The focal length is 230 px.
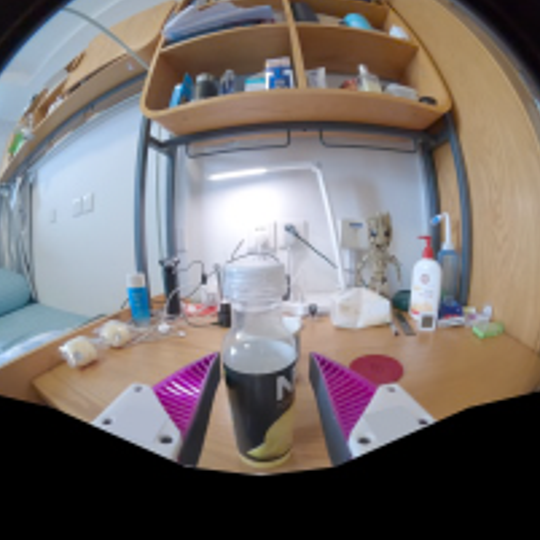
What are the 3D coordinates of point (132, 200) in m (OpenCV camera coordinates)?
(-0.516, -0.261, 0.749)

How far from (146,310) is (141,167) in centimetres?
37.1

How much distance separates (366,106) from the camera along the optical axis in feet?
1.39

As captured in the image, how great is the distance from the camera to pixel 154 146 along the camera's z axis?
0.56 meters

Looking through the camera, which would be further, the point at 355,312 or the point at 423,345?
the point at 355,312

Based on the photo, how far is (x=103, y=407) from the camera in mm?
205

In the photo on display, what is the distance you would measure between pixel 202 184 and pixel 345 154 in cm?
47.4

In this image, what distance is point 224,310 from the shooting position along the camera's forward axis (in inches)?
20.66

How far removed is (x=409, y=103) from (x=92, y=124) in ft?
4.32

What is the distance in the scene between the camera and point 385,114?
44.6cm

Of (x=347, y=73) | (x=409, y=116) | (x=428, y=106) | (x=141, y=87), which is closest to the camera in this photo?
(x=428, y=106)

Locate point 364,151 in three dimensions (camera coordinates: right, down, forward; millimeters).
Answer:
(307, -377, 644)

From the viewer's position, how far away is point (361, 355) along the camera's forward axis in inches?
14.29

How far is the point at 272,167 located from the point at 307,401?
0.62 m

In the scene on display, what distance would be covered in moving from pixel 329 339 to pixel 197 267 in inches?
19.69

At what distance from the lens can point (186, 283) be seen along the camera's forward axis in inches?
30.08

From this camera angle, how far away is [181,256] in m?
0.76

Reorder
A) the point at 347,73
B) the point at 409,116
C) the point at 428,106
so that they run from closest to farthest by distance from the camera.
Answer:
the point at 428,106
the point at 409,116
the point at 347,73

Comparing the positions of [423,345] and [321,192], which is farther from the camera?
[321,192]

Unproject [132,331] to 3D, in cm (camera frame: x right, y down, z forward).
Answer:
(-30.7, 14.3, 45.2)

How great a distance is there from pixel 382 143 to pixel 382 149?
10.3cm

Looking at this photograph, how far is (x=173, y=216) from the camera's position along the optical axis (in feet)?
2.33

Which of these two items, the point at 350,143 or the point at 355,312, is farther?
the point at 350,143
